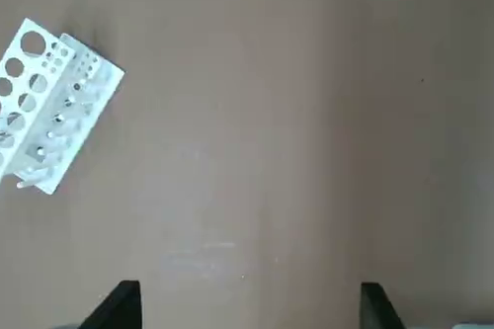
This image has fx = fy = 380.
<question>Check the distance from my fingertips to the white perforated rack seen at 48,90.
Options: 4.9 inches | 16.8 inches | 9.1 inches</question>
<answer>16.8 inches</answer>
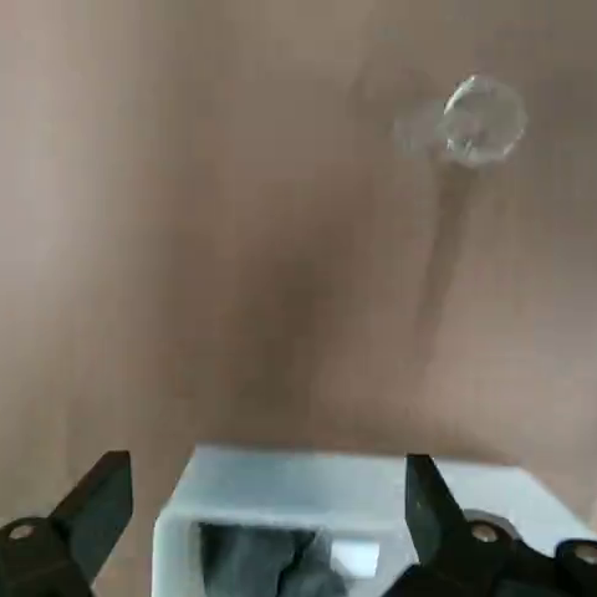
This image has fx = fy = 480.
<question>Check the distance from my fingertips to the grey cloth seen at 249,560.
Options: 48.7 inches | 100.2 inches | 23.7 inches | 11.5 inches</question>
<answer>11.5 inches</answer>
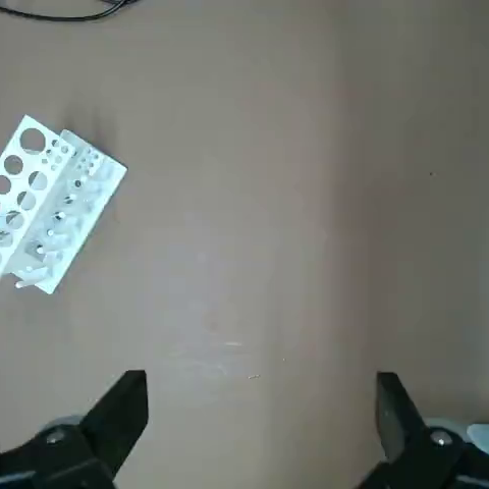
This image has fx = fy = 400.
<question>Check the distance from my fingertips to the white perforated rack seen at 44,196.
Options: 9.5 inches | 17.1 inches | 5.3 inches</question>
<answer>17.1 inches</answer>
